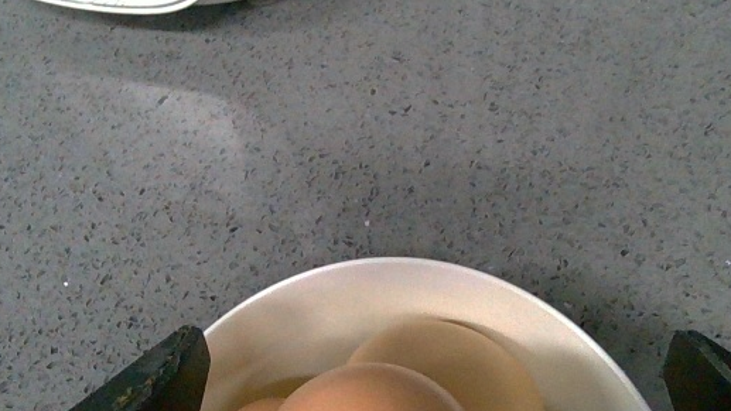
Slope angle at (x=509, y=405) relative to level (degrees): 31 deg
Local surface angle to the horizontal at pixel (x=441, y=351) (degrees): 17 deg
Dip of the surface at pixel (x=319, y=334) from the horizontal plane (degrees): 51 deg
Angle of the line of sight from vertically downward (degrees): 35 deg
